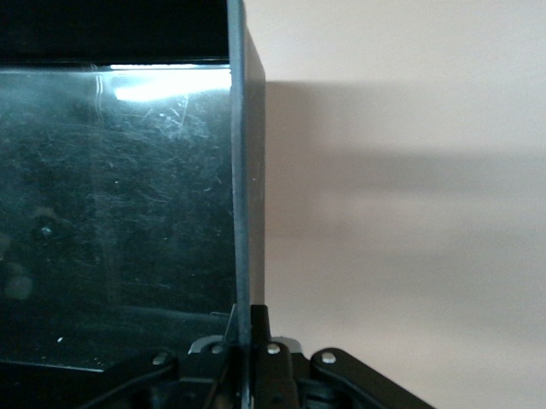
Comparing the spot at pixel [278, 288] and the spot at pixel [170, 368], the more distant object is the spot at pixel [278, 288].
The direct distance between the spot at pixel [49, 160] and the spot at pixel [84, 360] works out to 0.15 metres.
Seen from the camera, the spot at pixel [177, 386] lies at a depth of 0.09 metres.
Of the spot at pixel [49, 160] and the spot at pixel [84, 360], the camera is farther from the spot at pixel [84, 360].
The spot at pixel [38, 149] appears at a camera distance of 0.22 metres.
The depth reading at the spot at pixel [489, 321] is 0.27 metres.
